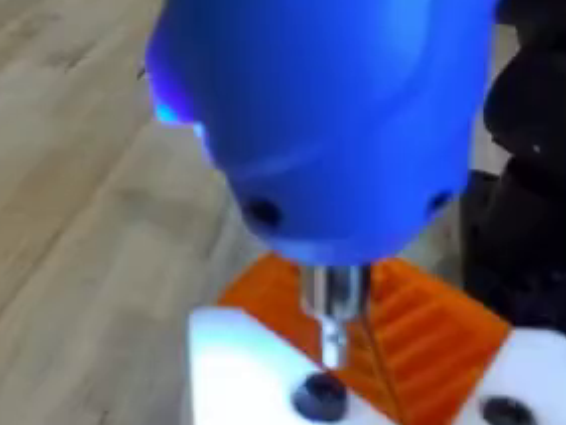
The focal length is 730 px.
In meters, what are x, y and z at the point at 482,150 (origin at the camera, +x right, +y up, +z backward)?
(0.161, 0.051, -0.643)

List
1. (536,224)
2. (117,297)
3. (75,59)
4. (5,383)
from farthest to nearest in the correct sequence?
(75,59), (536,224), (117,297), (5,383)

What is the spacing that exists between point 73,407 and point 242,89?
0.921ft

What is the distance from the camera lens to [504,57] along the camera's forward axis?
2.716ft

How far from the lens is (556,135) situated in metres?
0.410

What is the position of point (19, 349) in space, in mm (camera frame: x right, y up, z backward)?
(-134, -70, -359)

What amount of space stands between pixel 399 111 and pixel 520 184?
37.2cm

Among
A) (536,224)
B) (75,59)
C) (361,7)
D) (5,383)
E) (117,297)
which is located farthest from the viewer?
(75,59)

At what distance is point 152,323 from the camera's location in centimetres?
39.6

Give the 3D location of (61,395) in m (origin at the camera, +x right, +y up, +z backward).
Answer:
(-0.106, -0.089, -0.342)

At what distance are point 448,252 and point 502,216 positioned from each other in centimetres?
5.9

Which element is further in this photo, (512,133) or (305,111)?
(512,133)

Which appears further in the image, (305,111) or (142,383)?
(142,383)

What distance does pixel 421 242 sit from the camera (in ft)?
1.689

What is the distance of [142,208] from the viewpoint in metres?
0.480

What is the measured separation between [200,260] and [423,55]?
0.362 meters

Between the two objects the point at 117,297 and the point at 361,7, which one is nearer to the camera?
the point at 361,7

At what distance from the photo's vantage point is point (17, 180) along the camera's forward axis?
0.477 m

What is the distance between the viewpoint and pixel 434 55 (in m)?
0.097

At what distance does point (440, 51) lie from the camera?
9.7cm

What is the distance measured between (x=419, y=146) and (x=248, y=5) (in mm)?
30

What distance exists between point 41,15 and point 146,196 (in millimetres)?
324

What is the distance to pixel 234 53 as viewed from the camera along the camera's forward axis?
0.312 feet
